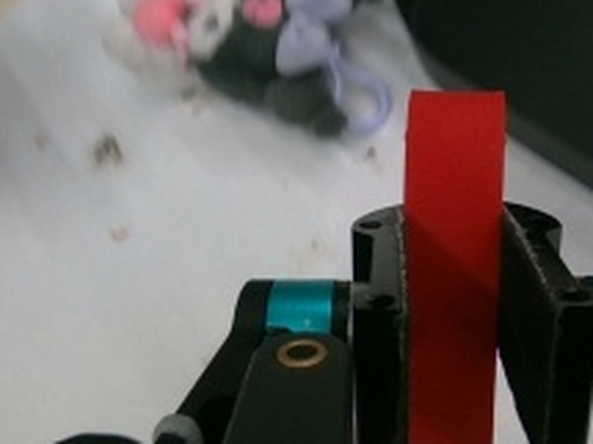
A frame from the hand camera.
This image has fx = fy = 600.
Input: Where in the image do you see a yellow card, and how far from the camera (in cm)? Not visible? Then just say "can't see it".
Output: can't see it
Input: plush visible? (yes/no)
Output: yes
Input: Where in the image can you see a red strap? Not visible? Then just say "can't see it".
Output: <448, 318>
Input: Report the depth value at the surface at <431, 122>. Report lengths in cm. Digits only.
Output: 8.5
